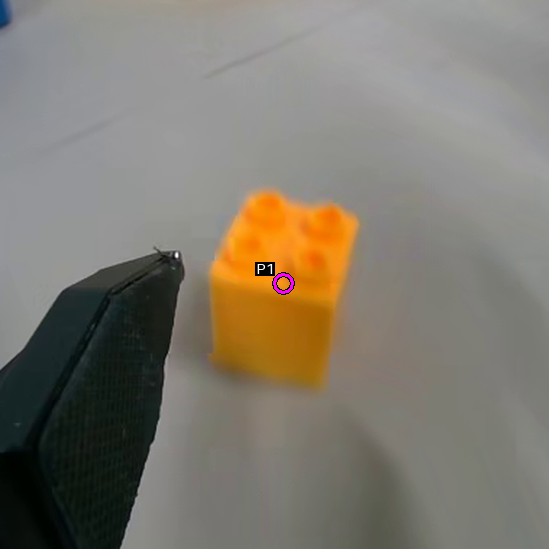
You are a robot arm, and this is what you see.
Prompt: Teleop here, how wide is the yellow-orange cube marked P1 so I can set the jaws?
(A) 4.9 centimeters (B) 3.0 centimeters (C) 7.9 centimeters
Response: B

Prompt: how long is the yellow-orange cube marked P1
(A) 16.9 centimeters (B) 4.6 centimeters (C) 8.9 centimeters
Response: B

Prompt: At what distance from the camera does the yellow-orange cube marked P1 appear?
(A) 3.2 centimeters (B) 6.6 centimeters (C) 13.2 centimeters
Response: C

